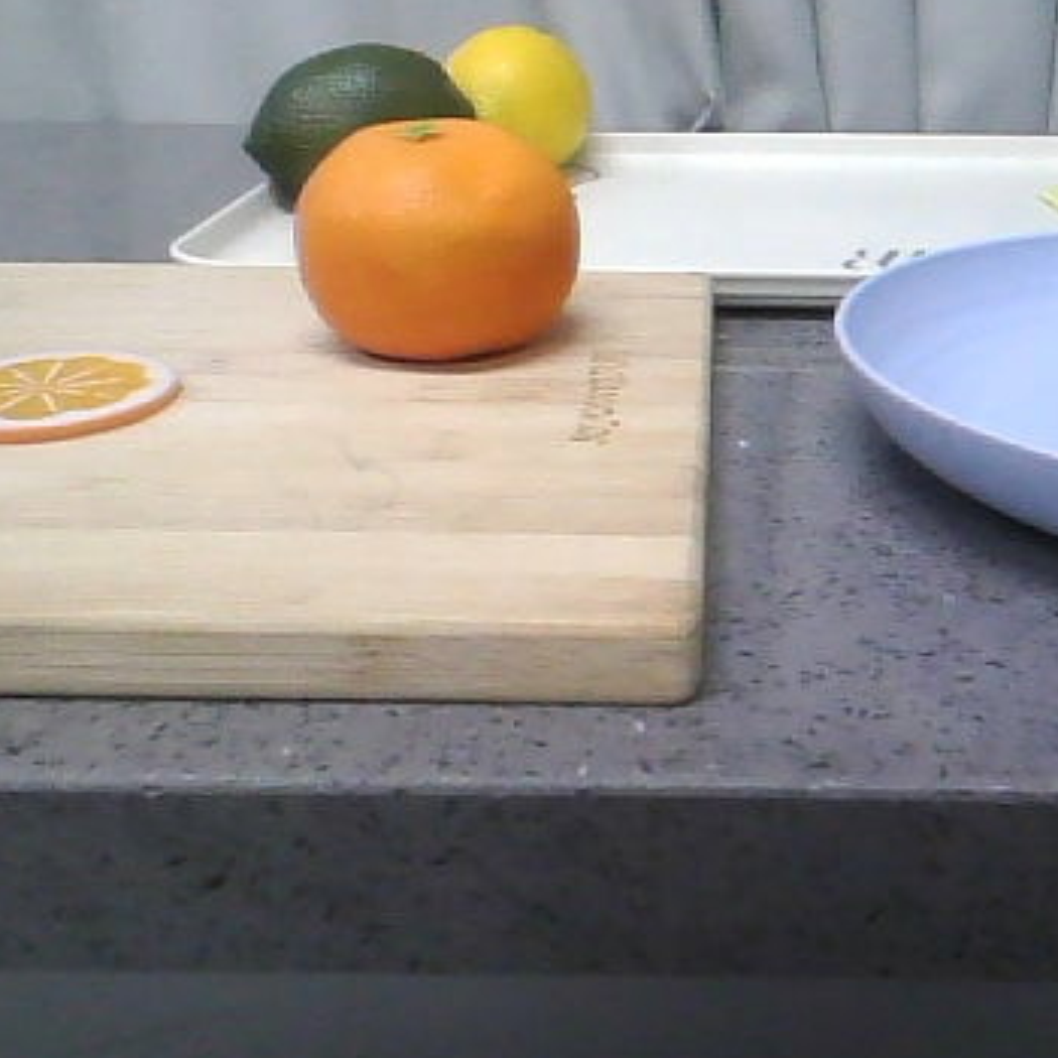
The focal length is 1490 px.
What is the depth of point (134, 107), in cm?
84.7
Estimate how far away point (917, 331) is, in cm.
41.8
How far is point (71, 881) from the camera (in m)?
0.25
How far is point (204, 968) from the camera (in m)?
0.28
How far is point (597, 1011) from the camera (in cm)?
28.6
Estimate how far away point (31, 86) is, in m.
0.83
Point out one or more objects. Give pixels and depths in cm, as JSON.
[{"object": "orange fruit", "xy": [424, 240], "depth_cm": 36.2}, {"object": "yellow lemon", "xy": [518, 80], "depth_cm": 63.8}, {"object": "dark green lime", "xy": [327, 98], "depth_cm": 58.4}]
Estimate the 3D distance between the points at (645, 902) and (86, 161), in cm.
74.0
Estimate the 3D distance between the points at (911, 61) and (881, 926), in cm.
65.8
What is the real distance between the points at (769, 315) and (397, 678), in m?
0.26
